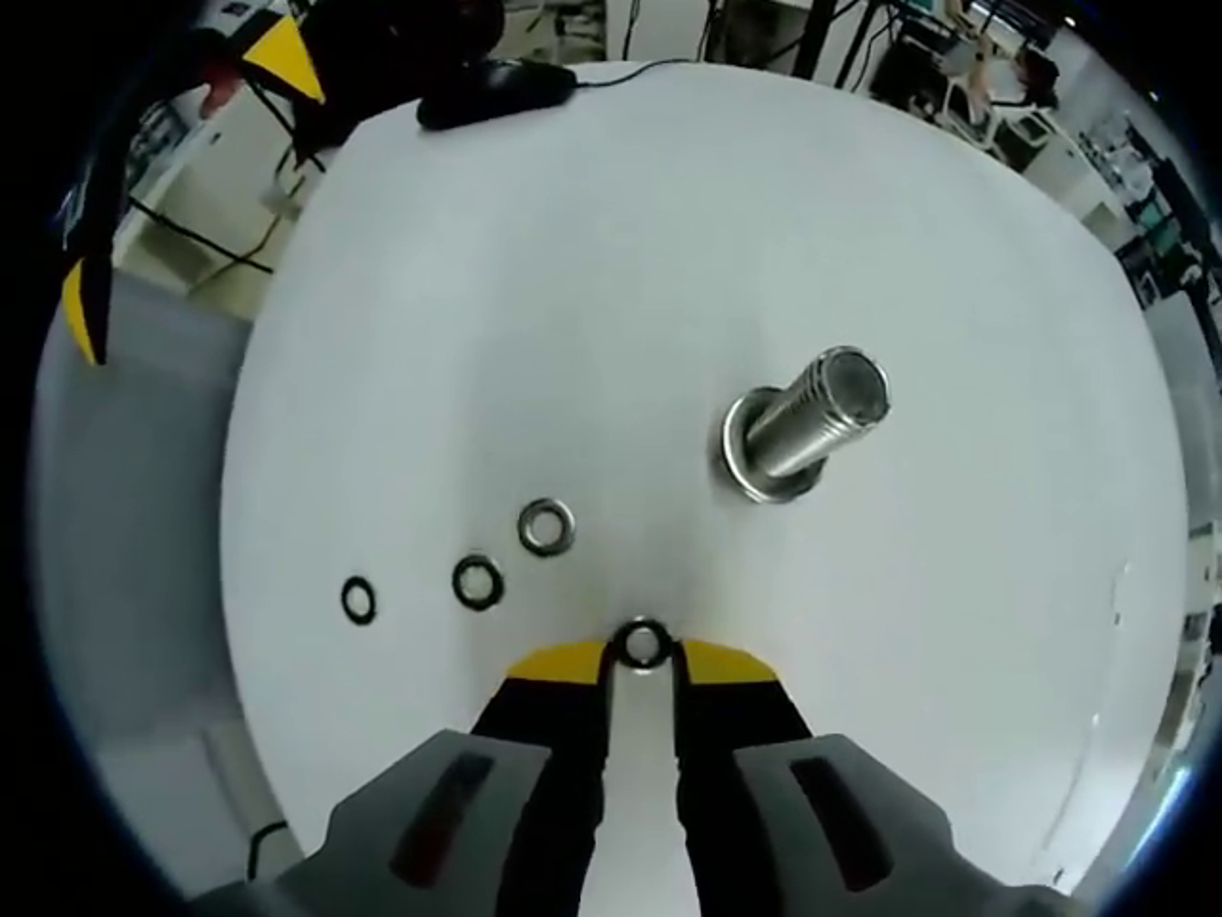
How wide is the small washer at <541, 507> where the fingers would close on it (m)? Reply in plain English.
The small washer at <541, 507>: about 0.018 meters.
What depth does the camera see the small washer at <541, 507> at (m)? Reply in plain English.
0.129 meters or so.
